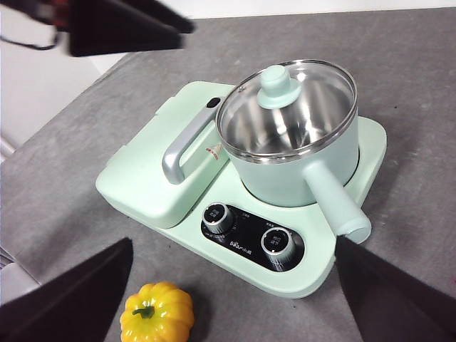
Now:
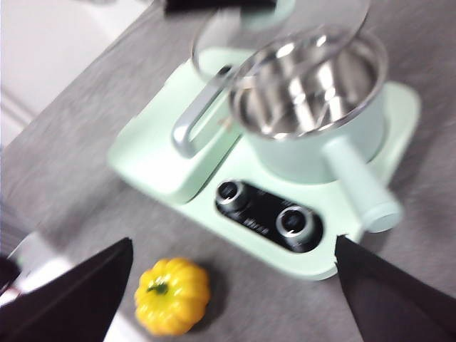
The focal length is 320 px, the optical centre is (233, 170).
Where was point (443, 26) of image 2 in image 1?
[407, 69]
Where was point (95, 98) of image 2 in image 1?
[83, 128]
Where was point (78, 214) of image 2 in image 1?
[60, 241]
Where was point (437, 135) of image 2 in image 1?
[404, 164]
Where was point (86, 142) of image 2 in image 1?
[72, 170]
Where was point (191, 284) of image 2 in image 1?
[176, 307]
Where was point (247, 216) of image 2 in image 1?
[231, 239]
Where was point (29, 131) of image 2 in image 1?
[13, 159]
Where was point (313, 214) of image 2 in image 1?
[294, 235]
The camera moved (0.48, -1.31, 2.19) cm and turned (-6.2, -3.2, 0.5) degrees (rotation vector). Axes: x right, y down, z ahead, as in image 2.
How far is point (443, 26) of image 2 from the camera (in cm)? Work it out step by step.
In image 1: (407, 69)
Lens distortion: small
With the camera's turn undone = (407, 69) rotated by (6.2, 3.2, -0.5) degrees = (438, 23)
Disparity in x = 438 − 443 = -5 px, too small to triangulate
Estimated depth ≈ 47.2 cm
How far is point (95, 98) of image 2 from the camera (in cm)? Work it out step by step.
In image 1: (83, 128)
Lens distortion: small
With the camera's turn undone = (83, 128) rotated by (6.2, 3.2, -0.5) degrees = (101, 95)
Disparity in x = 101 − 95 = 6 px, too small to triangulate
Estimated depth ≈ 75.4 cm
